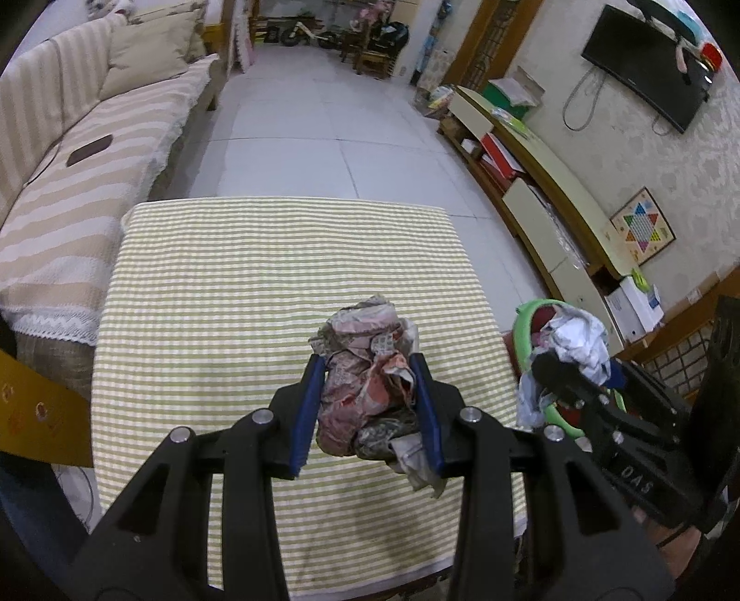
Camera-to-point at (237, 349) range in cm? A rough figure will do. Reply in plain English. From the lens, the point at (237, 349) is about 27 centimeters away.
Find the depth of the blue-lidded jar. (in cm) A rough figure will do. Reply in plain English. I don't see any blue-lidded jar in this image.
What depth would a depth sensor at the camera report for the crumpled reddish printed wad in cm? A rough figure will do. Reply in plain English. The distance between the lens and the crumpled reddish printed wad is 10 centimeters.
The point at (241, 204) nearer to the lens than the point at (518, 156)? yes
